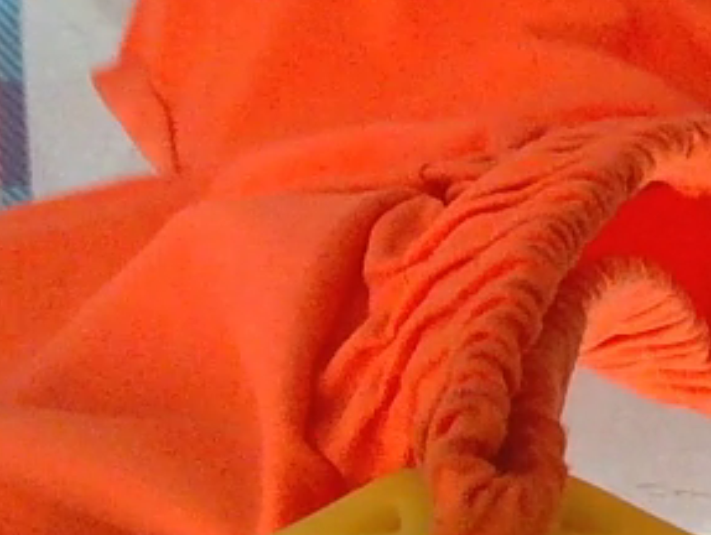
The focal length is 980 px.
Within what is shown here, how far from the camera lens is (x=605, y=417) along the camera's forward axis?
0.379m

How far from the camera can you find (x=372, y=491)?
8.9cm

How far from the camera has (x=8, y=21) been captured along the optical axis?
2.659ft

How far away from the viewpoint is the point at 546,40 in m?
0.354

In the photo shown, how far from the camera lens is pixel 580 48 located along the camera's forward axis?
1.123 ft

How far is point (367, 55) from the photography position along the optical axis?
430mm

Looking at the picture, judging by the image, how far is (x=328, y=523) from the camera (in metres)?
0.083

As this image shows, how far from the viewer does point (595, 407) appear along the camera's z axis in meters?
0.382

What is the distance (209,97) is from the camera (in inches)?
20.54
